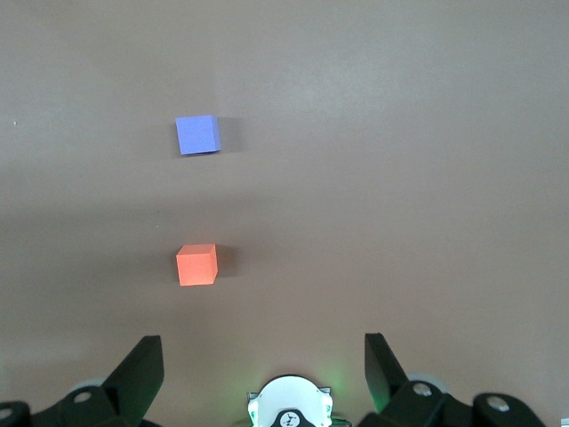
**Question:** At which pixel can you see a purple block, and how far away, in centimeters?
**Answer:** [197, 135], 57 cm

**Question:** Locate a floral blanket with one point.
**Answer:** The camera can't see the floral blanket from here.

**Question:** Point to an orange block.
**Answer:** [196, 264]

